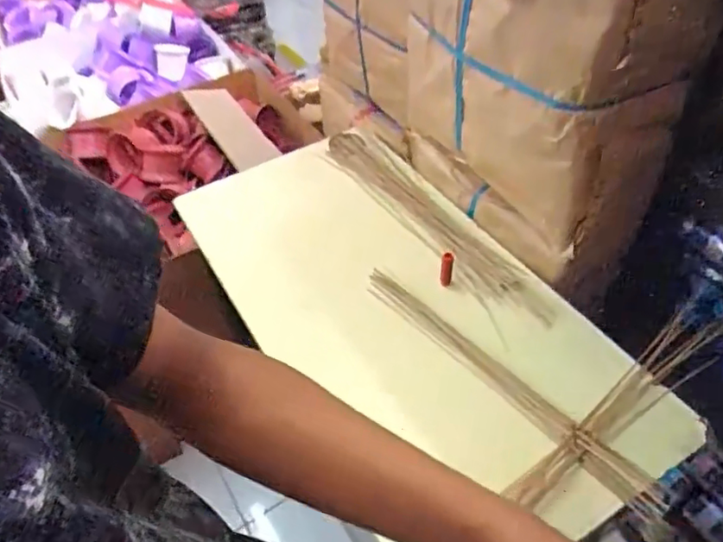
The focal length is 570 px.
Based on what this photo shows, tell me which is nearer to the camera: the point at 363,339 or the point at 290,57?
the point at 363,339

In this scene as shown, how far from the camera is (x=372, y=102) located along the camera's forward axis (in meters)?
1.207

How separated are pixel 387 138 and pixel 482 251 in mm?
368

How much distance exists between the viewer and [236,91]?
165.5 centimetres

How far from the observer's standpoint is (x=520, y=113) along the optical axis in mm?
700

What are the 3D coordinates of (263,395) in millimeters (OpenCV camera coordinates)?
(-62, 79, 361)

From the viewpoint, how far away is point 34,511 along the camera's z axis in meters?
0.205

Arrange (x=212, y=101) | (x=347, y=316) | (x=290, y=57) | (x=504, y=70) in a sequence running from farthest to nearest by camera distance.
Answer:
1. (x=290, y=57)
2. (x=212, y=101)
3. (x=347, y=316)
4. (x=504, y=70)

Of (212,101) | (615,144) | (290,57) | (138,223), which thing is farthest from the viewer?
(290,57)

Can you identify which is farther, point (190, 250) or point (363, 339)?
point (190, 250)

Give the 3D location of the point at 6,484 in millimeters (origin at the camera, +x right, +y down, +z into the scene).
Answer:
(-123, 74, 197)

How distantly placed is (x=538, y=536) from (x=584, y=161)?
19.93 inches

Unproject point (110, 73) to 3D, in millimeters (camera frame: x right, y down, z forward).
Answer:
(-758, -595, 1723)

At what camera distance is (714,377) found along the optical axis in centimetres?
89.6

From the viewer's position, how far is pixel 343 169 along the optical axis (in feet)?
3.491

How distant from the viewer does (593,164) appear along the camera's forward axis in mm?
683

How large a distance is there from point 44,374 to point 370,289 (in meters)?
0.640

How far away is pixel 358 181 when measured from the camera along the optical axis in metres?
1.042

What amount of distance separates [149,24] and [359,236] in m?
1.371

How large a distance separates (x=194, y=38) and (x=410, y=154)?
3.653ft

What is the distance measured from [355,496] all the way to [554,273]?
0.587 meters

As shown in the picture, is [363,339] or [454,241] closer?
[363,339]

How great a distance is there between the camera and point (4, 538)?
19.4 centimetres
